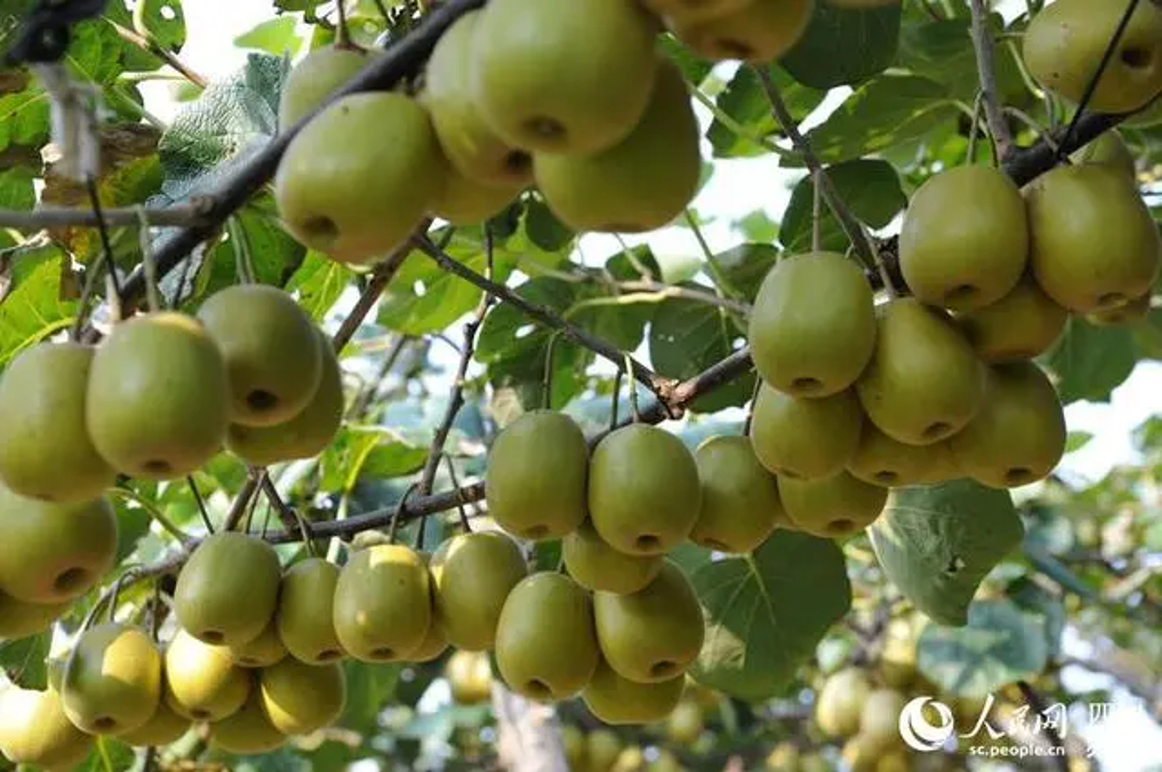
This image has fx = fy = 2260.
the green leaf near [768, 613] physical width:
0.09 m.
the green leaf near [768, 613] distance to camera:
1.12 m.
the green kiwifruit near [630, 168] distance to camera:
0.68 m.
